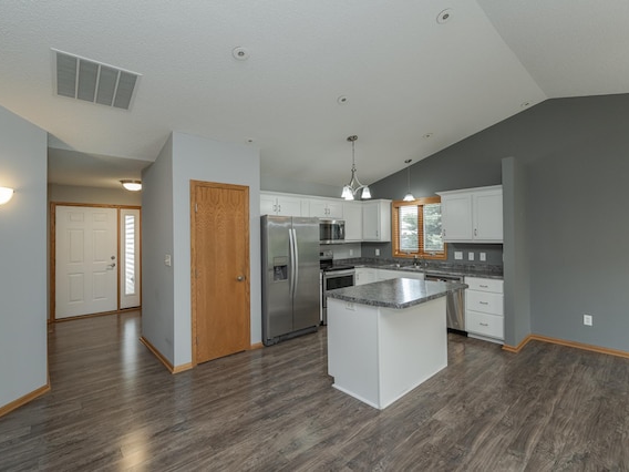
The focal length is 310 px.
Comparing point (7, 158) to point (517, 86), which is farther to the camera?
point (517, 86)

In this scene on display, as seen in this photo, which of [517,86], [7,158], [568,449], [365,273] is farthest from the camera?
[365,273]

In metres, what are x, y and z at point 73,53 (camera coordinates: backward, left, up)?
(-2.31, 1.76, 1.33)

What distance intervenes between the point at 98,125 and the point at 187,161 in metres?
0.88

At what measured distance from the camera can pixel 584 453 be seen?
205cm

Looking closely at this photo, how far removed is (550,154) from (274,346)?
463 cm

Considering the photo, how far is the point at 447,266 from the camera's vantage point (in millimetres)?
5130

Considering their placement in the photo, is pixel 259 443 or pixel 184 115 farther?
pixel 184 115

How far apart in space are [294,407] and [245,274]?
1.84 meters

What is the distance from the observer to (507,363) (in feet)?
11.6

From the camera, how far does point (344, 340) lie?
2.97 meters

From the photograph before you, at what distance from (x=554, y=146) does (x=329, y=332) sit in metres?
3.97

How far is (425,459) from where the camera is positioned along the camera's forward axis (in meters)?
2.05

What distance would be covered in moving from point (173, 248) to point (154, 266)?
882 millimetres

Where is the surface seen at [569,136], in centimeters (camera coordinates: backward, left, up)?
(-403, -341, 132)

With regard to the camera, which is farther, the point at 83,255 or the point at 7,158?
the point at 83,255

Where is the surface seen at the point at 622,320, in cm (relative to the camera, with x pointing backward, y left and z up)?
(-368, -378, -104)

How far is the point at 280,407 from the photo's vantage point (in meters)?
2.72

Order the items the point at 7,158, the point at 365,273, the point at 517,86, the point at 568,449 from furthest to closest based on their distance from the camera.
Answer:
the point at 365,273
the point at 517,86
the point at 7,158
the point at 568,449

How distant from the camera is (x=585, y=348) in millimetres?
3915

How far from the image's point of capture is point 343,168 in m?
5.51

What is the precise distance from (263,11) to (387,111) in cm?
205

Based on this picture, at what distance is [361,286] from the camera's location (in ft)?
10.9
